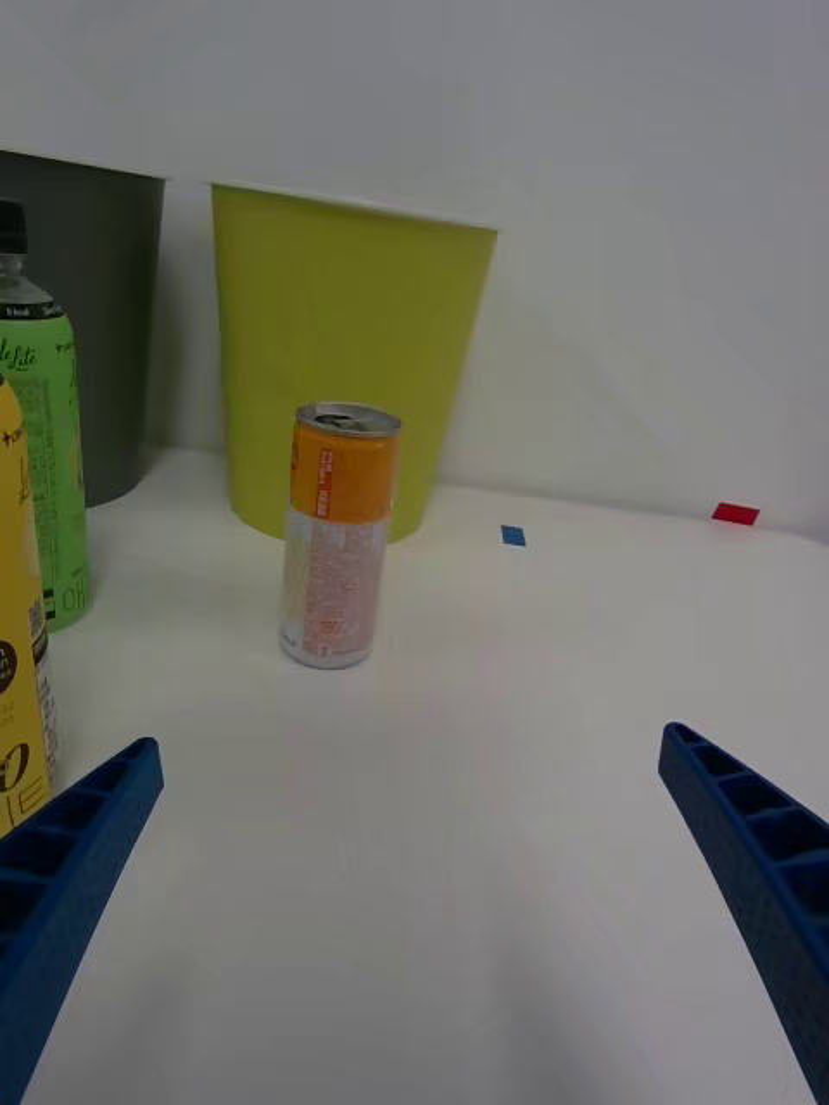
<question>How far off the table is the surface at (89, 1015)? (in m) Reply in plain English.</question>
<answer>It's 0.000 metres up.</answer>
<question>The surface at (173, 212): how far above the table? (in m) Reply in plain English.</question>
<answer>Its height is 0.202 metres.</answer>
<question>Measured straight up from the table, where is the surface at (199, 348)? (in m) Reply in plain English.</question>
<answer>Its height is 0.095 metres.</answer>
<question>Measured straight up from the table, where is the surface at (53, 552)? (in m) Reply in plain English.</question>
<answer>It's 0.049 metres up.</answer>
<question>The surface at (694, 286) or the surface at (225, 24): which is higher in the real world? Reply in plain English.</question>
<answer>It's the surface at (225, 24).</answer>
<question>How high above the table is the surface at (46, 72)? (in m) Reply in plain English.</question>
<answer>Its height is 0.284 metres.</answer>
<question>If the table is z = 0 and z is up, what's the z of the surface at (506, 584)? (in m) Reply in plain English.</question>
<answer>It's 0.000 metres up.</answer>
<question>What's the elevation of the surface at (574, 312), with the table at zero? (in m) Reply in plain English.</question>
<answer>It's 0.173 metres up.</answer>
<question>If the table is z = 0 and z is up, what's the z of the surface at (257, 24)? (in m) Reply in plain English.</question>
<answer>It's 0.337 metres up.</answer>
